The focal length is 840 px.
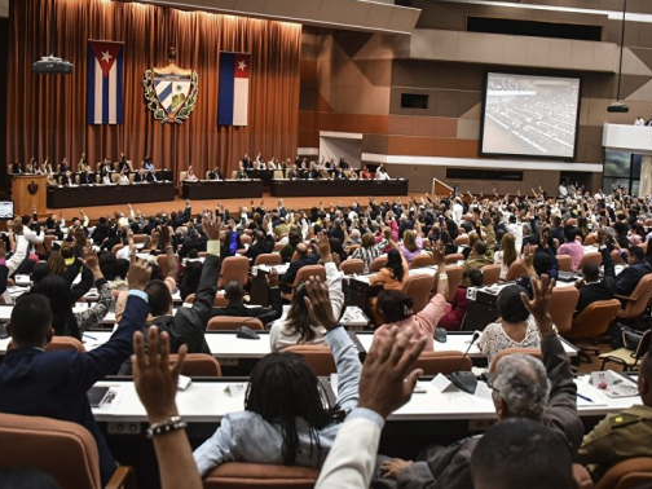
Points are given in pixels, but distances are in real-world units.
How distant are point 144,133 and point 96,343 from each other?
64.6 ft

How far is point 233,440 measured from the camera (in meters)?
3.08

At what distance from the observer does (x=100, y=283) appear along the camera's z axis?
6339 mm

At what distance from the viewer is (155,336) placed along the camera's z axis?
2109 millimetres

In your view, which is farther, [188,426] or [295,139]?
[295,139]

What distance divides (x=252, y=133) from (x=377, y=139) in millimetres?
4203

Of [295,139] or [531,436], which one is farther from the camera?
[295,139]

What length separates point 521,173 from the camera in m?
28.4

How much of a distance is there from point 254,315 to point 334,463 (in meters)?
5.33

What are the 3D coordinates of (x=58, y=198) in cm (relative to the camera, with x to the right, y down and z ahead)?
(-623, -107, 1975)

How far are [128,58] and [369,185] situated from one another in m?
8.10

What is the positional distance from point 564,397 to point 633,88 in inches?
1084

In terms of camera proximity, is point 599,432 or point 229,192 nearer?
point 599,432

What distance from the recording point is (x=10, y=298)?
298 inches

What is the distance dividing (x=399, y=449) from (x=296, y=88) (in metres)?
24.0

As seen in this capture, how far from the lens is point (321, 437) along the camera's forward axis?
3.10m

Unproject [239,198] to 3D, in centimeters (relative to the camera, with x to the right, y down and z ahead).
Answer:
(-246, -131, 2411)

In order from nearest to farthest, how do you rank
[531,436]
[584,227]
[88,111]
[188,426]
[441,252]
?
[531,436]
[188,426]
[441,252]
[584,227]
[88,111]

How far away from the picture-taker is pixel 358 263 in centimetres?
1035

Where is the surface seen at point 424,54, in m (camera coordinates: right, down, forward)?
(3.17, -6.08, 26.88)

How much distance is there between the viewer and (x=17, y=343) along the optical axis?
356cm

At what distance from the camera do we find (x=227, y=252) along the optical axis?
12.1m

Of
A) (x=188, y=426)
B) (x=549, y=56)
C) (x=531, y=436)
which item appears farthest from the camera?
(x=549, y=56)
